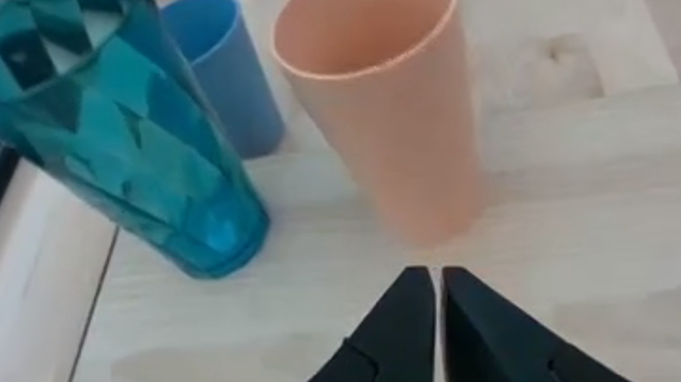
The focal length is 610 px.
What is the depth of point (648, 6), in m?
0.442
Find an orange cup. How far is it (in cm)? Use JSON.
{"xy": [386, 81], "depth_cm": 21.8}
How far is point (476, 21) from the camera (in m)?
0.483
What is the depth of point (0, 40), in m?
0.267
